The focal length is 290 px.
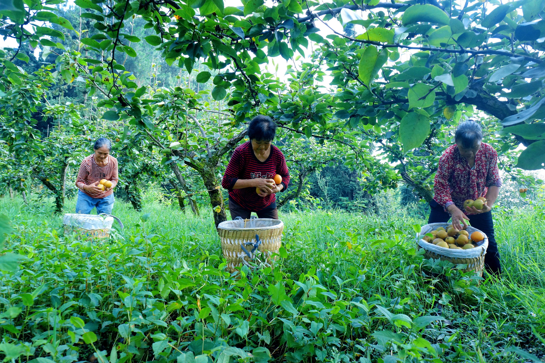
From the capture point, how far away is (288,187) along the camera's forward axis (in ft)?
23.7

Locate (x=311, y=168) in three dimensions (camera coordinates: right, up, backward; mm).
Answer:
(775, 267, -5688)

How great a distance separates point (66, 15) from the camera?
16.9m

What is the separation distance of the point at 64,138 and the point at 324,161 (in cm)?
488

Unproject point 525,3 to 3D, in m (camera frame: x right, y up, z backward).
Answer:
(0.54, 0.38, -0.61)

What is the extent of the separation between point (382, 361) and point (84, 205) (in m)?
3.66

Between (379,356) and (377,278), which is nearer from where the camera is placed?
(379,356)

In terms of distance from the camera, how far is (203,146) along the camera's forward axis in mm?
3318

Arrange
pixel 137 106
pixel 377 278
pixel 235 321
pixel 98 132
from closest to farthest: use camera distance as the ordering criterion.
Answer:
pixel 235 321, pixel 137 106, pixel 377 278, pixel 98 132

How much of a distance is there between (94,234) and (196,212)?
2677 millimetres

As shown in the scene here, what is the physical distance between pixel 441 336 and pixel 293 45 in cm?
145

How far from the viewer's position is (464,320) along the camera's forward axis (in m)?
1.60

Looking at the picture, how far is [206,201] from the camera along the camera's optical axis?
700 centimetres

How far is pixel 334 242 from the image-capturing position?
3021 mm

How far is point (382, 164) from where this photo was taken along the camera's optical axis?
4516mm

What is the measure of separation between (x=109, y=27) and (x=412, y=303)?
2091mm

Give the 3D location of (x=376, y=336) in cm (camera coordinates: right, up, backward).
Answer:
(35, -53, -98)

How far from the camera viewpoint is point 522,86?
0.62m

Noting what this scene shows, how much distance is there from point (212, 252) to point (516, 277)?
99.5 inches

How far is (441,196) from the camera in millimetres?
2525

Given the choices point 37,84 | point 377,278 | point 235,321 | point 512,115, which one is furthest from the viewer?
point 37,84

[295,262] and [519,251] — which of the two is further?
[519,251]

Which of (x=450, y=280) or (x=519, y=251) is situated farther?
(x=519, y=251)
